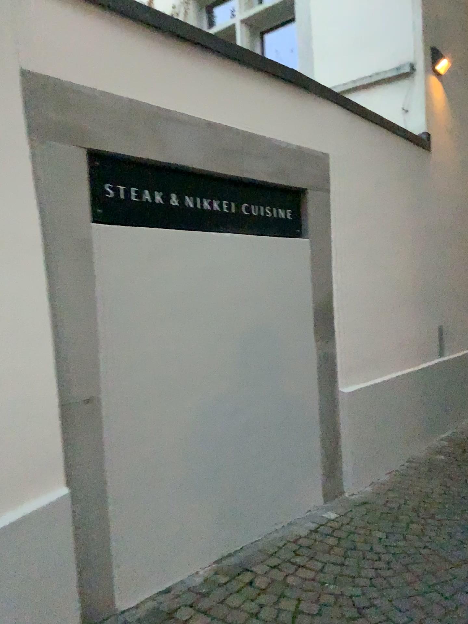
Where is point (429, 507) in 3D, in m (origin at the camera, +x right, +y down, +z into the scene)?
(1.14, 1.17, 3.00)

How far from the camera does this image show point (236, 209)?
8.88 ft

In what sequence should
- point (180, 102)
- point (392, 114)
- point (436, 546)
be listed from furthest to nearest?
1. point (392, 114)
2. point (436, 546)
3. point (180, 102)

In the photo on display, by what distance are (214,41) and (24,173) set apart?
1.30 m

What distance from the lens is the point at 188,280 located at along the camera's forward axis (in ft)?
7.89

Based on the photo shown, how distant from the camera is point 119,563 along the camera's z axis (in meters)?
2.10

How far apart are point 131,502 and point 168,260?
3.42 ft

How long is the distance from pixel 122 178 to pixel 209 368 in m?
0.96

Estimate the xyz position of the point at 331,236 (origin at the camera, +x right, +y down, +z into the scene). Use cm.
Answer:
(62, -43, 327)

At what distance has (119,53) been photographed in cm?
214

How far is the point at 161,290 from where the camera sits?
90.2 inches

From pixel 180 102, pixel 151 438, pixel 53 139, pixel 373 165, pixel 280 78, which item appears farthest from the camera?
pixel 373 165

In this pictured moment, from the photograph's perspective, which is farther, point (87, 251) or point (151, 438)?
point (151, 438)

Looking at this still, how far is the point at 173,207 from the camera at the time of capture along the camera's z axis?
2.41 metres

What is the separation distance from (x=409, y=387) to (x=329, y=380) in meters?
1.29

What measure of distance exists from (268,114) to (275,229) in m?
0.63

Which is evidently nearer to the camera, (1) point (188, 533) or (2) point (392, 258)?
(1) point (188, 533)

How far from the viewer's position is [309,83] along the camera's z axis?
10.3 feet

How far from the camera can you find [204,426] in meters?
2.46

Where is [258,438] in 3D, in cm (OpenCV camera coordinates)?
(13, 71, 274)

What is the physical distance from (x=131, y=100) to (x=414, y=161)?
3094 millimetres

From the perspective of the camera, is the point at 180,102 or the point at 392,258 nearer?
the point at 180,102

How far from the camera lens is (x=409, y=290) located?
4336 mm
